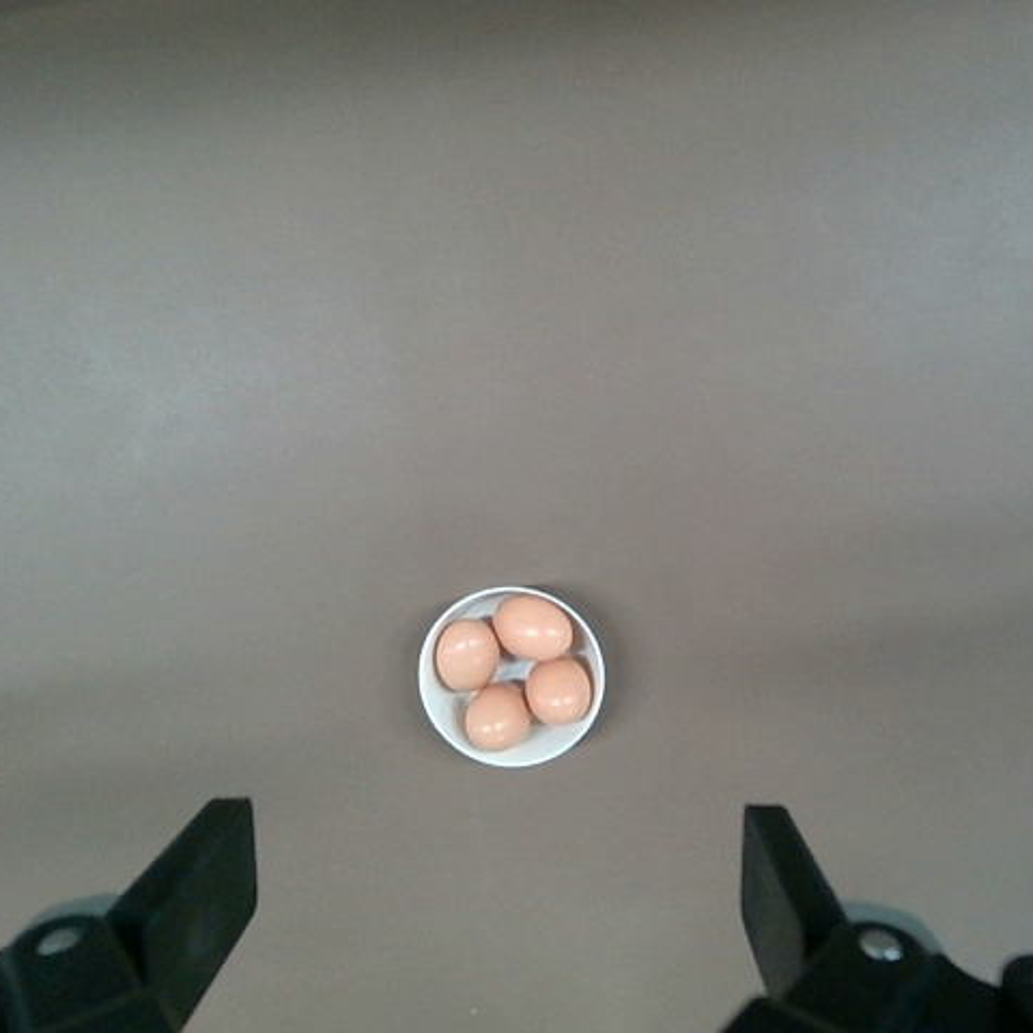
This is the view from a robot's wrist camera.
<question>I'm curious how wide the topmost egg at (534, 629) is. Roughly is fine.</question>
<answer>Probably around 50 millimetres.</answer>
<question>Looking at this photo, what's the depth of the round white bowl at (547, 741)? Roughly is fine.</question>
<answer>537 millimetres.</answer>
